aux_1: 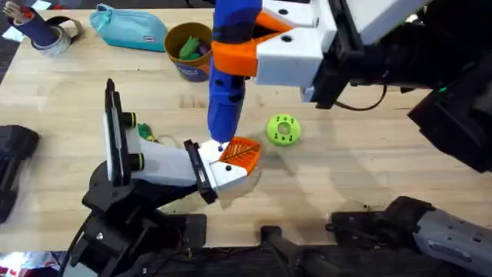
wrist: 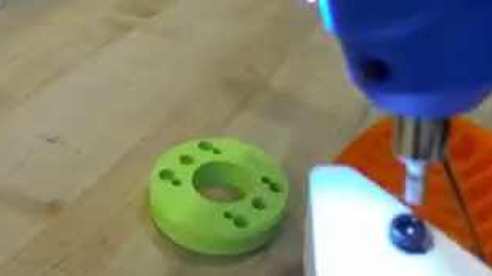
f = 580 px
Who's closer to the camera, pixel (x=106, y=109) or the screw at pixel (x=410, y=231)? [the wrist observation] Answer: That would be the screw at pixel (x=410, y=231).
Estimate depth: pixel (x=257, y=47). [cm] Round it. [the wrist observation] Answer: Maybe 53 cm.
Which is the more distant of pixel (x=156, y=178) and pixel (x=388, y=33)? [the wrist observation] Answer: I think pixel (x=156, y=178).
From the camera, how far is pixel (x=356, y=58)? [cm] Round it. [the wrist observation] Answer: Close to 12 cm.
